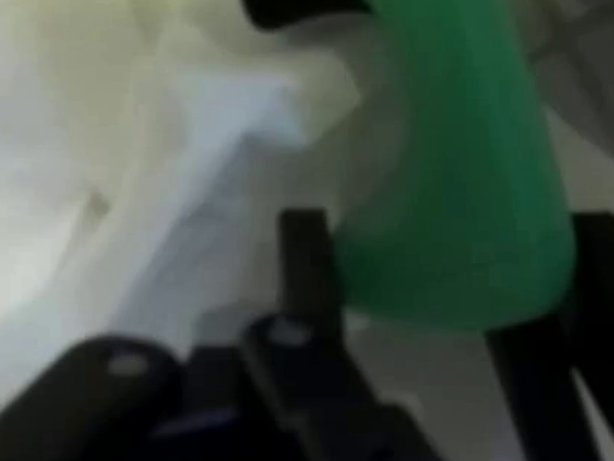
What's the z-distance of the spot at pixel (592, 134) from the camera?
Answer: Roughly 18.4 cm from the viewpoint.
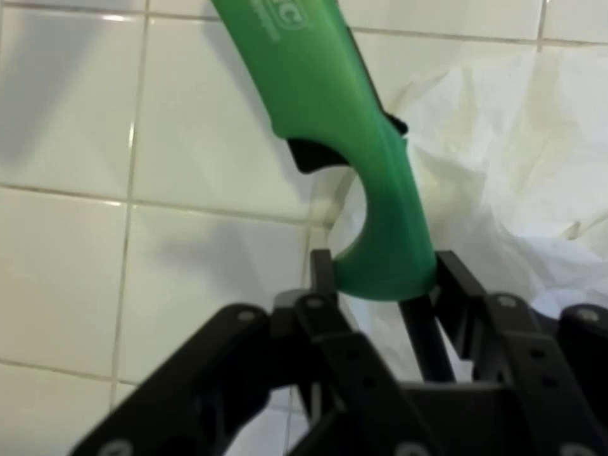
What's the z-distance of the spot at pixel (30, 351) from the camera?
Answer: Roughly 29.5 cm from the viewpoint.
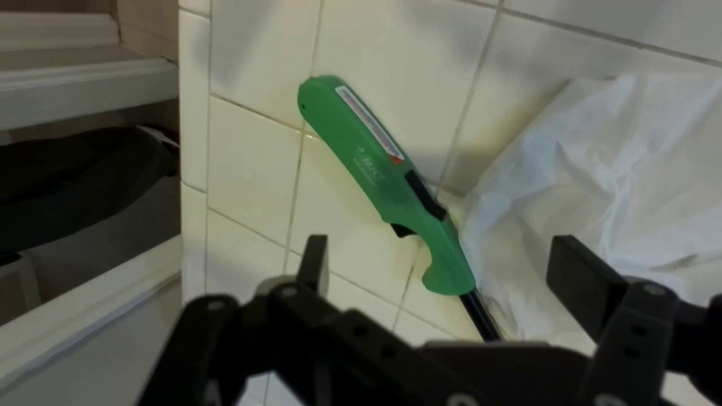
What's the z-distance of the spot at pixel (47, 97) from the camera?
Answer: Roughly 118.8 cm from the viewpoint.
